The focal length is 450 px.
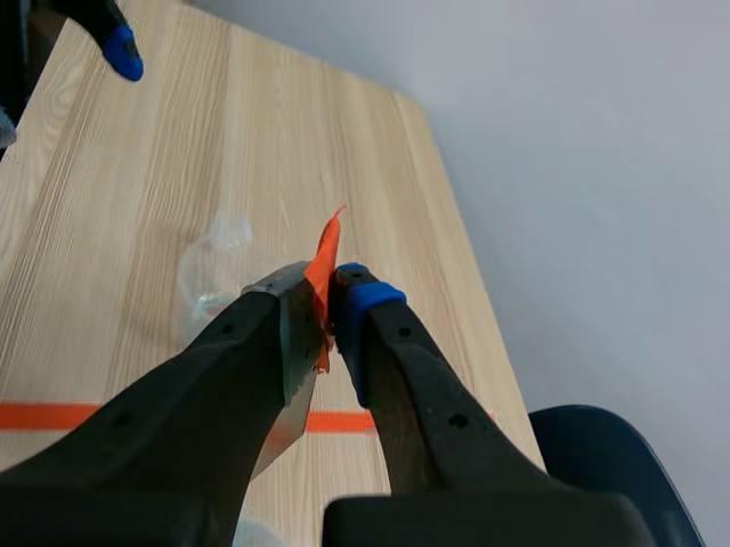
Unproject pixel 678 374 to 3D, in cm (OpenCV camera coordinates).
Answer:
(71.8, 24.3, 103.2)

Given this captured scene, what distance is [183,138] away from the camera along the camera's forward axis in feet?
1.800

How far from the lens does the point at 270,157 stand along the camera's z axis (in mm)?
609

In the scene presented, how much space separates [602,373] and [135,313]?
1.091 meters

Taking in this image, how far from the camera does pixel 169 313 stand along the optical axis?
1.372 ft

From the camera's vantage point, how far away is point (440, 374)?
0.075 metres

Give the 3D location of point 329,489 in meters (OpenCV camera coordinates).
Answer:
(-0.038, 0.198, 0.400)

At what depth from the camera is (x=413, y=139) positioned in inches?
32.52

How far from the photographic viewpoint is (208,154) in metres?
0.555

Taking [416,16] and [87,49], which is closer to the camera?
[87,49]

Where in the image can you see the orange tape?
(324,286)

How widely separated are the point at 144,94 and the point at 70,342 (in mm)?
343

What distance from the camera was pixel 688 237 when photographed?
2.786ft

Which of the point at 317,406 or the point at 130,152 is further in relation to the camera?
the point at 130,152

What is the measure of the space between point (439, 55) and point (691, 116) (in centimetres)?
44.7

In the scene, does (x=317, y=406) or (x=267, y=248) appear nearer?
(x=317, y=406)

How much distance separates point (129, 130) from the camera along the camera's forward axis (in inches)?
20.25

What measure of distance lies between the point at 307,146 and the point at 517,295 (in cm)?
66.6
